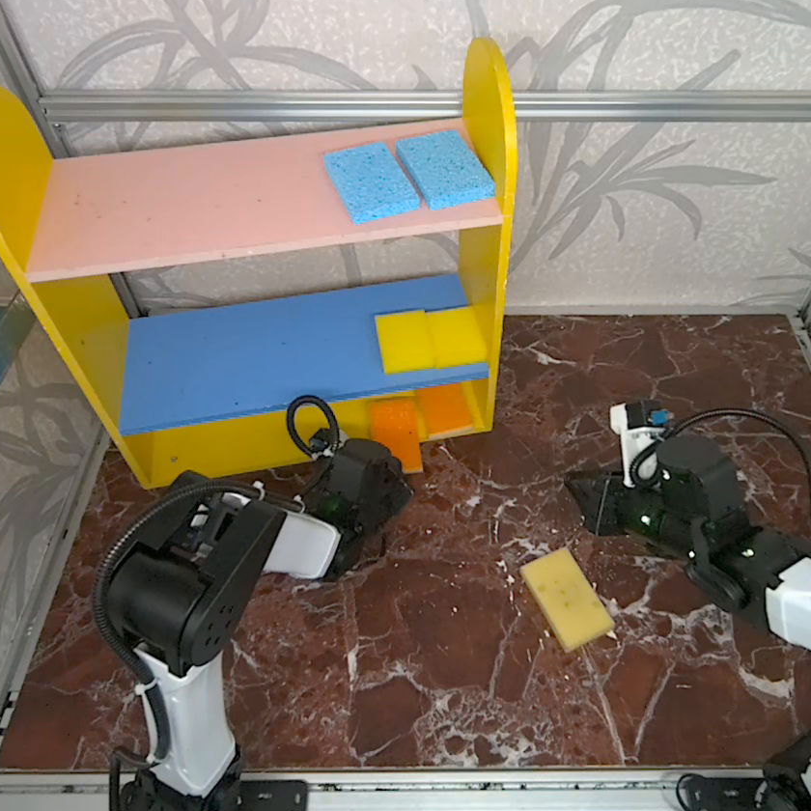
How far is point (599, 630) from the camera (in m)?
0.89
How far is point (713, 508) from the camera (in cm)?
63.7
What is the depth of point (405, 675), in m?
0.85
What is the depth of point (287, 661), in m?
0.86
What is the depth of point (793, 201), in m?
1.12
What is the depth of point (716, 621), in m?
0.90
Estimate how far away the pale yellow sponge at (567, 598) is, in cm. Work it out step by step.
Edges: (544, 555), (590, 640)
True size: about 11.6 cm
Size in pixels = sqrt((590 - 544)^2 + (640 - 555)^2) = 97 px
Focal length: about 710 px
Depth = focal length * true size / size in pixels = 710 * 11.6 / 97 = 84.9 cm
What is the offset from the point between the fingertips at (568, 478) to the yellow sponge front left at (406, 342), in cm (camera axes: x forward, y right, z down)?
12.4, -19.8, -16.7
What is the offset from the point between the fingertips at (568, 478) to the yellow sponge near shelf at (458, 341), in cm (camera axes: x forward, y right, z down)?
12.8, -12.8, -16.9
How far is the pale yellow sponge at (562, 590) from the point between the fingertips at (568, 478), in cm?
15.9
